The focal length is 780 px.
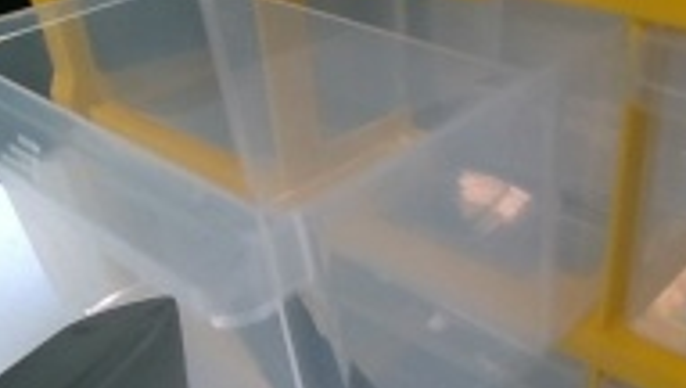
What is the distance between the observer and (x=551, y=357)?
0.211m

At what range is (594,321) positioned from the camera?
0.634 ft

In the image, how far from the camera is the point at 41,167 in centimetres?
14.8

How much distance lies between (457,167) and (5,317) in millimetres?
352

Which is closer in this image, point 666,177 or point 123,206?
point 123,206

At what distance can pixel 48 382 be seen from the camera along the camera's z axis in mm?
77

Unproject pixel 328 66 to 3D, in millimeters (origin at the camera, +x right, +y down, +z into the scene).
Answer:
(-2, -31, 200)

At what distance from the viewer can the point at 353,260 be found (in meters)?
0.125

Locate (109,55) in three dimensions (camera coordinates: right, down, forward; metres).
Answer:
(-0.056, -0.034, 0.212)

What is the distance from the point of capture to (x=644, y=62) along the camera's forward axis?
0.157 meters

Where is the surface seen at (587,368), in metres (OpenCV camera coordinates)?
(0.066, 0.047, 0.202)

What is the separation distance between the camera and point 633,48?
158 millimetres

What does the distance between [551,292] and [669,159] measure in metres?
0.042

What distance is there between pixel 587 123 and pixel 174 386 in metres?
0.113

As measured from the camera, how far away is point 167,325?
90 mm

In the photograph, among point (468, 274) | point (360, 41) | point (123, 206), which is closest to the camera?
point (123, 206)

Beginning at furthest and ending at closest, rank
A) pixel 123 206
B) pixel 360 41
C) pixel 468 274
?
pixel 360 41, pixel 468 274, pixel 123 206

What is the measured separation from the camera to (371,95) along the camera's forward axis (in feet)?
0.631

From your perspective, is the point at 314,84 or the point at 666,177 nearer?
the point at 666,177

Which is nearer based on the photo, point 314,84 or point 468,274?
point 468,274

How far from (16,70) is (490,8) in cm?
11.1

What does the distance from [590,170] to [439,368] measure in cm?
5.9
